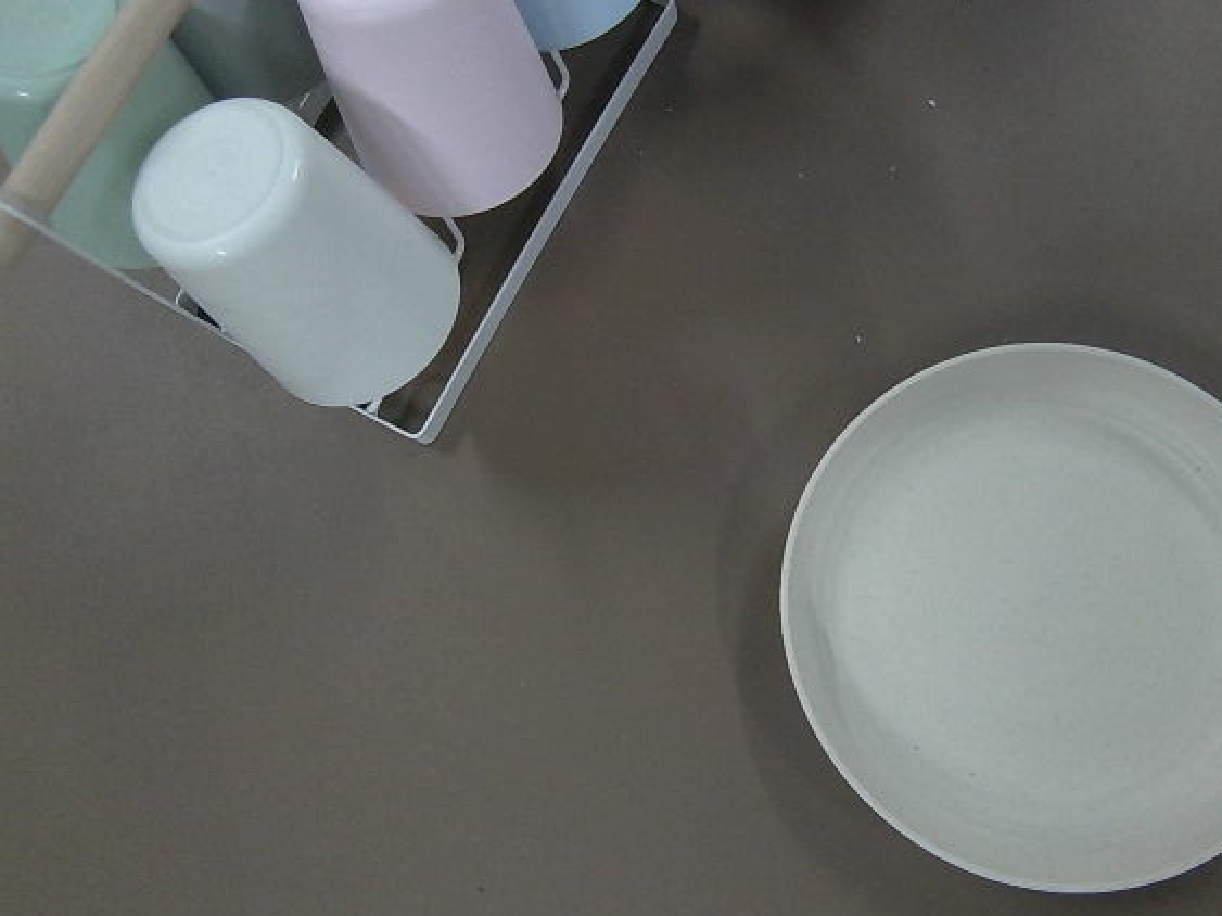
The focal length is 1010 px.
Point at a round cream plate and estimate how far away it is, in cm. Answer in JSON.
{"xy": [1064, 615], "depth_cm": 39.0}
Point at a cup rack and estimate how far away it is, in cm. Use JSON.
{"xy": [504, 296], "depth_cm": 43.4}
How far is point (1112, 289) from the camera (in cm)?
41.5
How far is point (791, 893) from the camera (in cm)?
38.4
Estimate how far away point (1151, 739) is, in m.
0.376
